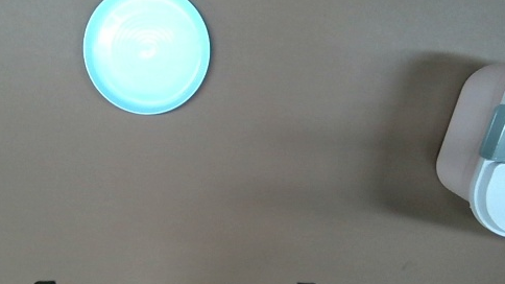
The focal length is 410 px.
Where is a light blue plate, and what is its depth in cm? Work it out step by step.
Position in the image: (146, 33)
Opposite edges: (83, 49), (209, 49)
Size in pixels = 209 − 83 = 126 px
Physical size ≈ 18.3 cm
Distance = focal length × physical size ÷ size in pixels = 410 × 18.3 ÷ 126 = 59.5 cm
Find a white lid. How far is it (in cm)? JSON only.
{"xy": [501, 195], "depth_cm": 47.4}
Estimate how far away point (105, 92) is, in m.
0.605
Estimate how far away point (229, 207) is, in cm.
64.9
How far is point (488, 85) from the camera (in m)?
0.522
